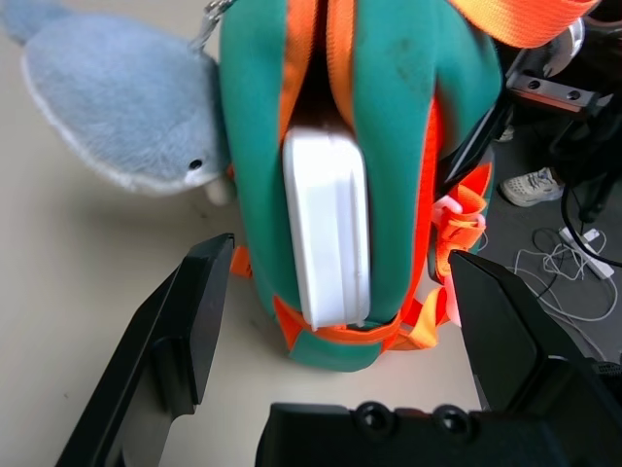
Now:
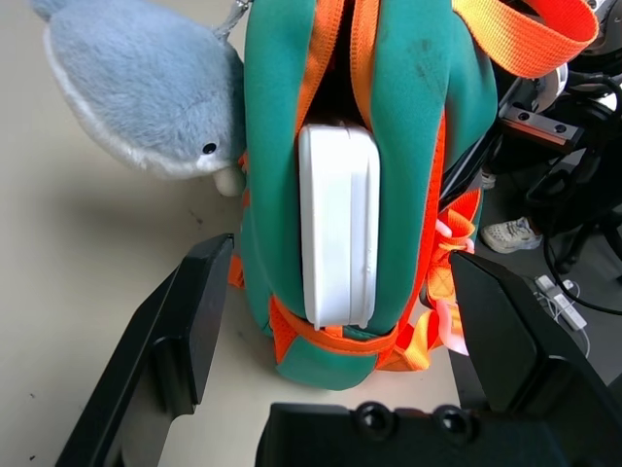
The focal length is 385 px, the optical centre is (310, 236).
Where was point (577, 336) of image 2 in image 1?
[604, 284]
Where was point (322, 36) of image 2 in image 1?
[297, 44]
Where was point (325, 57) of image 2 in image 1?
[302, 64]
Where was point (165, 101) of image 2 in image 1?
[145, 125]
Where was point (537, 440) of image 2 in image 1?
on the gripper
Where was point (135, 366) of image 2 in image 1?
on the gripper
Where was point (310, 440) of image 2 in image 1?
on the gripper
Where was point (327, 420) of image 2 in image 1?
on the gripper
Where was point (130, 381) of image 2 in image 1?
on the gripper
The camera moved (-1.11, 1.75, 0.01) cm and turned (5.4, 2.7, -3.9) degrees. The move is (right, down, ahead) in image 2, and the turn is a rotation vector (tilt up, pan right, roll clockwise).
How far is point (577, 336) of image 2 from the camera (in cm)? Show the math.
In image 1: (604, 284)
Lens distortion: small
With the camera's turn undone = (604, 284) rotated by (-5.4, -2.7, 3.9) degrees = (576, 338)
Disparity in y = 338 − 336 = 2 px, too small to triangulate
Depth ≈ 216.3 cm
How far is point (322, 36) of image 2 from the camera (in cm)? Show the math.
In image 1: (297, 44)
Lens distortion: small
With the camera's turn undone = (297, 44) rotated by (-5.4, -2.7, 3.9) degrees = (291, 86)
Disparity in y = 86 − 36 = 50 px
Pixels from centre = 86 − 236 = -150 px
Depth = (focal length × move down − pixels from centre × move ahead) ÷ disparity = (385 × 1.75 − (-150) × 0.01) ÷ 50 = (673.75 − (-1.5)) ÷ 50 = 675.25 ÷ 50 = 13.5 cm
